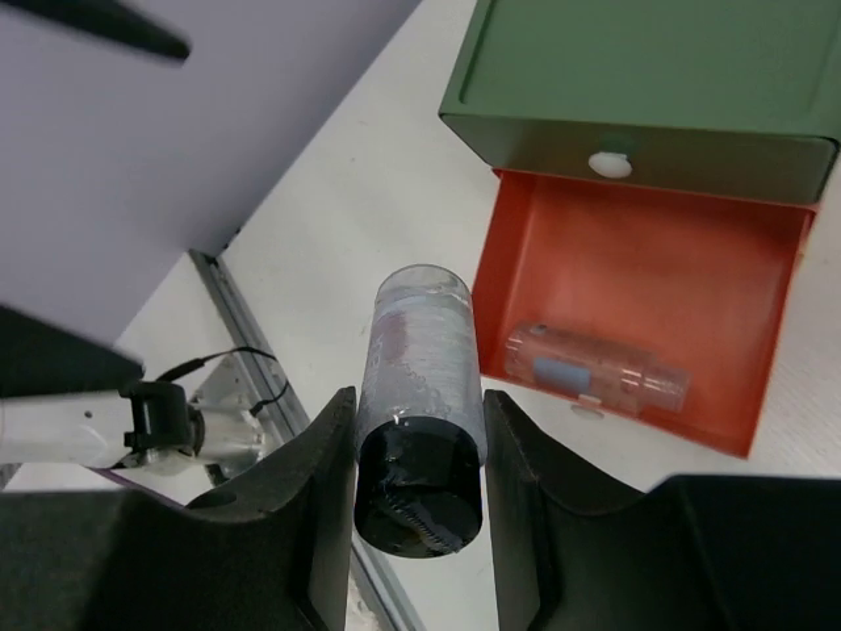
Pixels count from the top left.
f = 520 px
Operator: Given a 0.6 inches finger opening, is the black cap at (418,489) narrow enough?
Options: No | Yes
Robot: No
Operator: Which side of the blue label is the black cap at (418,489) on in the image, left or right?
Options: left | right
Robot: left
Operator: With the black cap at (418,489) as the fixed target, is the green box at (716,92) moved down or up in the image?
Options: down | up
Robot: down
Operator: Across the image, toward the green box at (716,92), which way does the black cap at (418,489) need to go? Left or right?
Options: right | left
Robot: right
